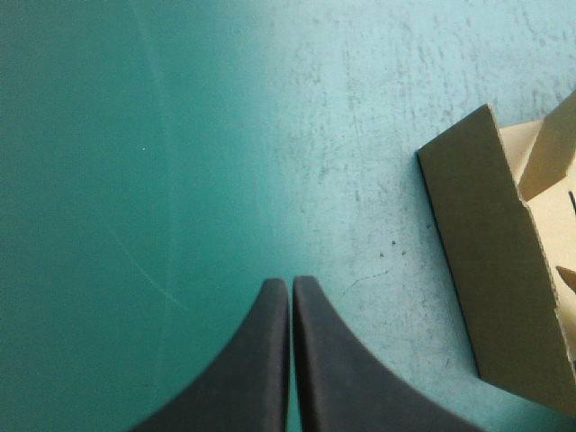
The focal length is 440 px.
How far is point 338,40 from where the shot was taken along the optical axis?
38.0 centimetres

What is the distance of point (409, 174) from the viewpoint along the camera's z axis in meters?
0.358

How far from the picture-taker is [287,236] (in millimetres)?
353

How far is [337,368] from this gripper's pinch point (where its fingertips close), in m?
0.046

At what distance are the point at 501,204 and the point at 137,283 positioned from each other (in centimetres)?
26.7

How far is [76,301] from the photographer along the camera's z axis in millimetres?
351

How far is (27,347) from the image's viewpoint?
13.62 inches

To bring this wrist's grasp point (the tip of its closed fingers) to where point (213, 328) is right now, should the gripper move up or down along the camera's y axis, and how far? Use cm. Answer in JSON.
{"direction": "down", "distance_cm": 7.2}

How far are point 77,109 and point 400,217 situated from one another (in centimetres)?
28.1

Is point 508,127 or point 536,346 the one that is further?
point 508,127

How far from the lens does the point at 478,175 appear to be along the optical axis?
28.4 centimetres

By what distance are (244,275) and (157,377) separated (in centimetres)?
9.9

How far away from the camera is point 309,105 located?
0.371m

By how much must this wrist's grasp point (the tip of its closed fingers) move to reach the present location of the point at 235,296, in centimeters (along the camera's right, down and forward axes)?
(-4.0, 4.9, 22.6)

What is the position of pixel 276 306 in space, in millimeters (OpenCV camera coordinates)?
(-2, 25, 99)

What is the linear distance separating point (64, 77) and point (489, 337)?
1.279 ft

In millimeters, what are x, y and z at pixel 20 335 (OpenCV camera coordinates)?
(-204, 110, 348)

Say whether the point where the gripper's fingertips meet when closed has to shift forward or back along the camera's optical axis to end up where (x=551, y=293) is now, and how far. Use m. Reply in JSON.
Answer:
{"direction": "forward", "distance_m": 0.120}

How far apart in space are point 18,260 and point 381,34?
1.146 feet

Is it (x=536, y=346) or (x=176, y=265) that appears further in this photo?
(x=176, y=265)

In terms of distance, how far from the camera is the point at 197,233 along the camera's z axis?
35.7cm

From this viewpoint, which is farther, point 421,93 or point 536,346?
point 421,93

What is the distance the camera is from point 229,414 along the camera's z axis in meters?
0.062

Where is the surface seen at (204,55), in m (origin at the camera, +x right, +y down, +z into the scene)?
(-0.068, -0.119, 0.383)

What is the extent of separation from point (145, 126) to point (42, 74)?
0.101m
